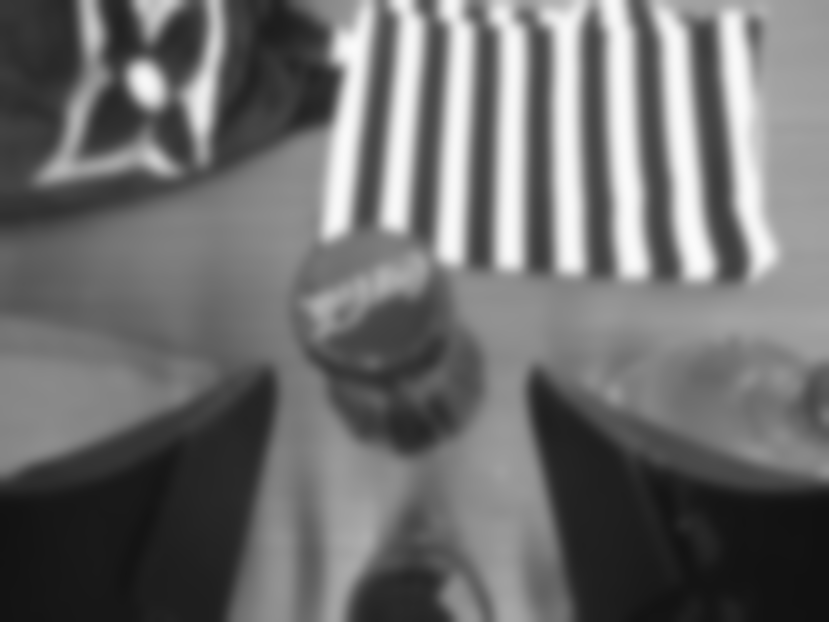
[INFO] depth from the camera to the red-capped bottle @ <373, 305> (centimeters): 8
